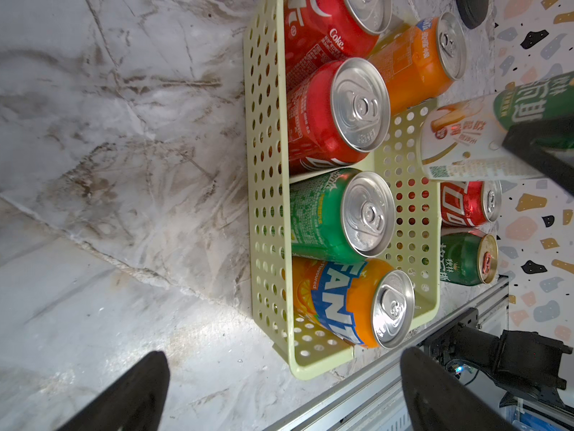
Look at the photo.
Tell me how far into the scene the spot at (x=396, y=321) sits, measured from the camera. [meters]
approximately 0.178 m
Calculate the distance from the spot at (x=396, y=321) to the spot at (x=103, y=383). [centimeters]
approximately 22.4 cm
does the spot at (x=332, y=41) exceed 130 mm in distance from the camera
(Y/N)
Y
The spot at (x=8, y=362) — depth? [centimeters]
approximately 15.0 cm
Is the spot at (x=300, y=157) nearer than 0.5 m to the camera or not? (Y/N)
Y
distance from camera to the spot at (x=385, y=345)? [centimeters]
approximately 17.4 cm
